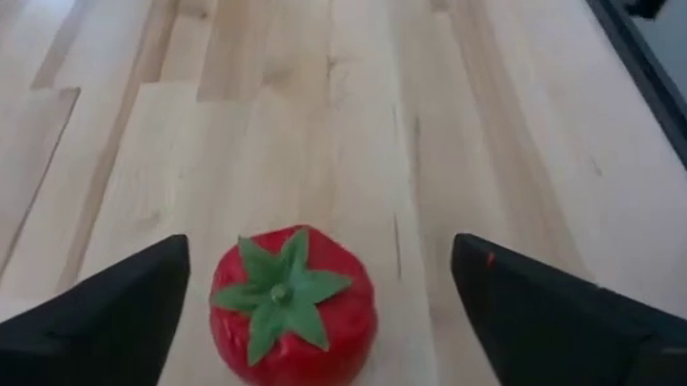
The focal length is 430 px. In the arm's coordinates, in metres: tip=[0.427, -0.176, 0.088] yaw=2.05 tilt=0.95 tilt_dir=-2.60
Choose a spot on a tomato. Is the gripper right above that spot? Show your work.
Tomato: at (292, 311)
Going straight down, the gripper lands at: (326, 299)
Gap right in the picture: about -0.012 m
Gap up in the picture: about -0.003 m
Picture right, in the arm's axes = (cos(yaw), sin(yaw)) = (cos(2.05), sin(2.05)) = (-0.461, 0.887)
Picture up, in the arm's axes = (-sin(yaw), cos(yaw)) = (-0.887, -0.461)
Move = gap right * picture right + gap up * picture up = -0.012 * (-0.461, 0.887) + (-0.003) * (-0.887, -0.461) = (0.008, -0.009) m
Goal = tip + move = (0.427, -0.176) + (0.008, -0.009) = (0.435, -0.185) m
Length of the move = sqrt(0.008^2 + (-0.009)^2) = 0.012 m
Lined up (within 0.02 m)? 0.012 < 0.02, so yes
